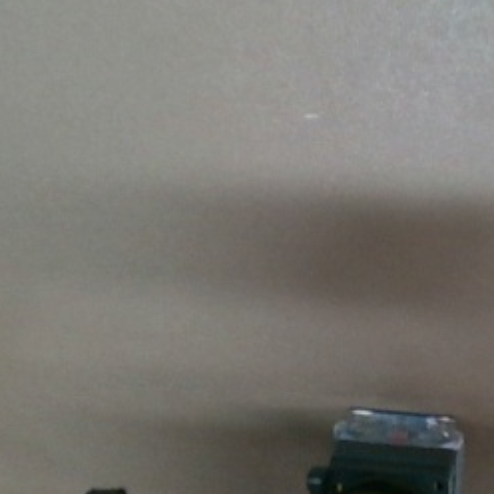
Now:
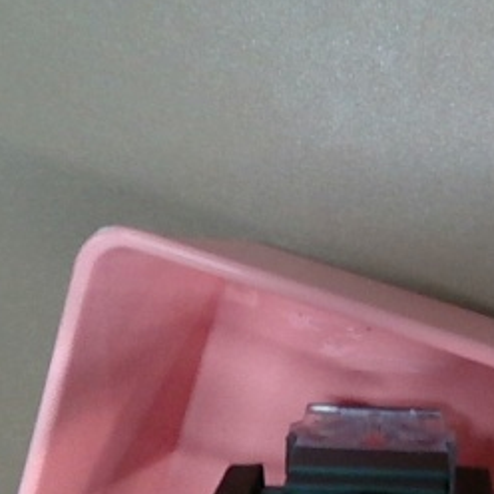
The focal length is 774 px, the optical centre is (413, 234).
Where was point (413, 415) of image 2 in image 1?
moved
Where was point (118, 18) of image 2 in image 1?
out of view
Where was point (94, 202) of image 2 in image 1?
out of view
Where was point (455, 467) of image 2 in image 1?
on the gripper
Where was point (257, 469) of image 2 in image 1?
on the gripper
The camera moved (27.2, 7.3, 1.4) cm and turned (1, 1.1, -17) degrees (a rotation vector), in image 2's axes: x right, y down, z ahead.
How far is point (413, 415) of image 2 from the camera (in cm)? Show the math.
In image 1: it moved, so can't triangulate
Estimated depth ~ 18.3 cm
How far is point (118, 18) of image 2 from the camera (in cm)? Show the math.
In image 1: out of view, so can't triangulate
Estimated depth ~ 20.2 cm
